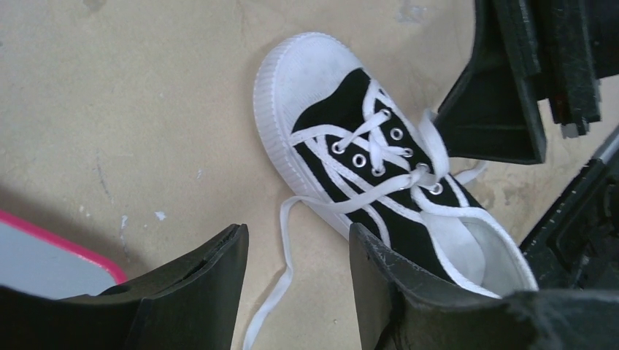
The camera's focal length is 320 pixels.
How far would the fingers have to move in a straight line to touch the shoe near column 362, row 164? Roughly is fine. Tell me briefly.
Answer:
Estimated at 7 cm.
